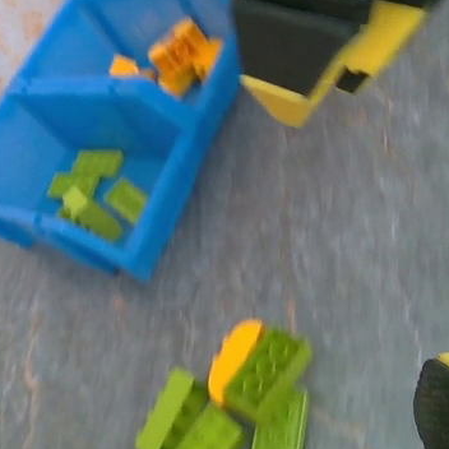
Input: Sideways adjustment for the orange lego at (x=241, y=341)? (in centimeters) Count left as positive.
Output: -4.9
Input: From the jaws, how far left or right is the green brick at (x=278, y=448)? (in centimeters) Positive means left.
Output: -7.0
Input: How far forward, along the gripper's axis, is the green brick at (x=278, y=448) from the tips of the jaws? (in centimeters)
Output: 15.8
Input: In the wrist image, what vertical offset does the green brick at (x=278, y=448) have from the end effector's pointing axis? (in centimeters) Positive means up.
Output: -23.1
Input: how far do I still have to push forward to be even with the orange lego at (x=241, y=341)
(in centimeters)
Output: 21.4
